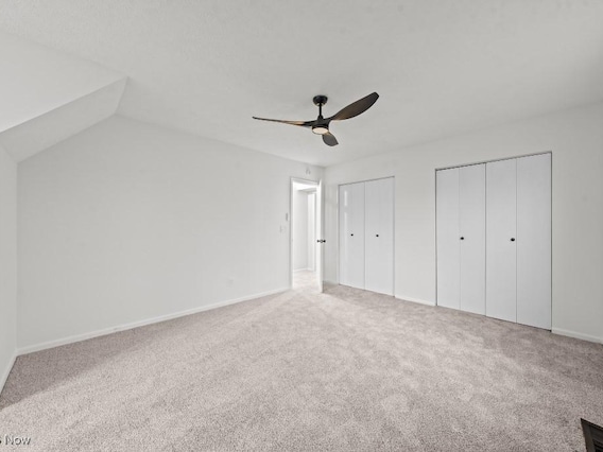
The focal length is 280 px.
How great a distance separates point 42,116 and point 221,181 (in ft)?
6.99

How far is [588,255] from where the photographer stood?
8.82 feet

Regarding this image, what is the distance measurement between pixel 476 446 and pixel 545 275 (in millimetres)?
2438

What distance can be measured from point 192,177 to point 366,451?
133 inches

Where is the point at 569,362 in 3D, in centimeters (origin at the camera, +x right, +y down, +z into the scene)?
(227, 115, 226)

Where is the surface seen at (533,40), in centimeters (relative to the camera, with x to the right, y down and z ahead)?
(153, -122, 177)

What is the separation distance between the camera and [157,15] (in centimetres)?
164

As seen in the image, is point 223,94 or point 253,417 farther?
point 223,94

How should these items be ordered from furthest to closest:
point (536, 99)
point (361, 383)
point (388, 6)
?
point (536, 99)
point (361, 383)
point (388, 6)

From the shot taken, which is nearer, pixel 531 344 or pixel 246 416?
pixel 246 416

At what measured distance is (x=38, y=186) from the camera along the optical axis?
2.63 m

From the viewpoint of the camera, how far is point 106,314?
3.00 m

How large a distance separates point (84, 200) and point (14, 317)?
116cm

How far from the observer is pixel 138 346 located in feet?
8.88

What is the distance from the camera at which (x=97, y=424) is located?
1667mm

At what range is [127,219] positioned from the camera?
316 cm

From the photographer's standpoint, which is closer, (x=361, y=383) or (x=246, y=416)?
(x=246, y=416)

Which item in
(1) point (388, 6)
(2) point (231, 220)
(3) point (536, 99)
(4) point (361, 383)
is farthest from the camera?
(2) point (231, 220)

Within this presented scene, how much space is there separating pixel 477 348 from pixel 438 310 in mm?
1169

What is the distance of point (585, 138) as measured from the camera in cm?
270

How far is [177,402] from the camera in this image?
186cm

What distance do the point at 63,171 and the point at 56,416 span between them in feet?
6.96

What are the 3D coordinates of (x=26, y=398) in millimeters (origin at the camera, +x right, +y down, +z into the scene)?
(-1848, 1159, 1929)
